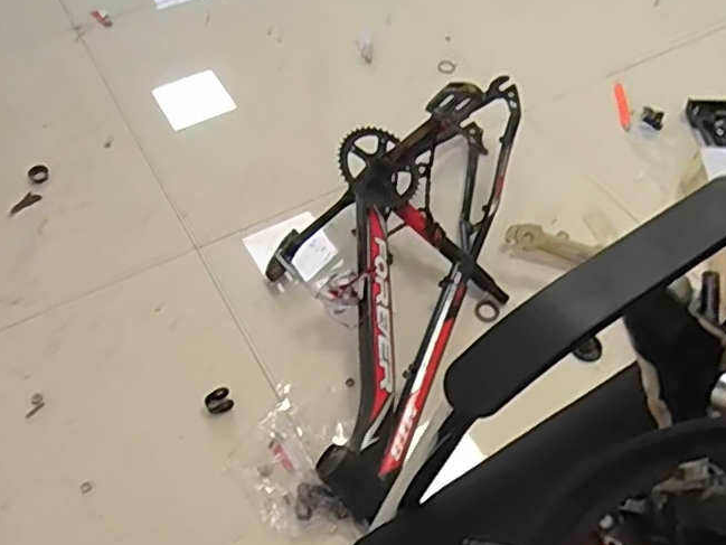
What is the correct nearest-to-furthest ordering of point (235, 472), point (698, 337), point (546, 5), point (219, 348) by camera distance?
1. point (698, 337)
2. point (235, 472)
3. point (219, 348)
4. point (546, 5)

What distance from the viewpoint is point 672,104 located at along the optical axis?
5.165 feet

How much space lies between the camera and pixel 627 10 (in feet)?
5.90

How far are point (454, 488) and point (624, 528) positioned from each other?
144 mm

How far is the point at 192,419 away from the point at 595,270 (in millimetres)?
779

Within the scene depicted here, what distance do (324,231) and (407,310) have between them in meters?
0.23

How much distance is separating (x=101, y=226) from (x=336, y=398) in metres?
0.61

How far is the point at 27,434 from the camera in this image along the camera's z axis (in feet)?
3.43

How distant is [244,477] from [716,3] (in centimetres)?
171.3

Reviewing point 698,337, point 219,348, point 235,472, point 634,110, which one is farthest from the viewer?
point 634,110

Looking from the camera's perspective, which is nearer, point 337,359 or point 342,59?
point 337,359

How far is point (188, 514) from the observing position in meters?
1.00

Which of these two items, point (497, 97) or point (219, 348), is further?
point (497, 97)

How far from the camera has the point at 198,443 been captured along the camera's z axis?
1.05 metres

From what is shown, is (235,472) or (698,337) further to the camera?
(235,472)

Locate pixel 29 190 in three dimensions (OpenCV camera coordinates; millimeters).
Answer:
(-715, -175, 1347)

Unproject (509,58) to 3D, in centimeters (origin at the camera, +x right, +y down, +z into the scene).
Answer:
(36.8, -54.3, 168.5)

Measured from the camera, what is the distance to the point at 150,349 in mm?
1146

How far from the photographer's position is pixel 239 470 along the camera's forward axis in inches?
40.63

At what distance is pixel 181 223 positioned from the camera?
4.311ft

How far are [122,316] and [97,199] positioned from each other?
30.4cm

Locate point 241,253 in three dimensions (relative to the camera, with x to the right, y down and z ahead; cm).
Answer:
(-24.6, -3.8, 129.9)

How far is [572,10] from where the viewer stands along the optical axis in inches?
70.36
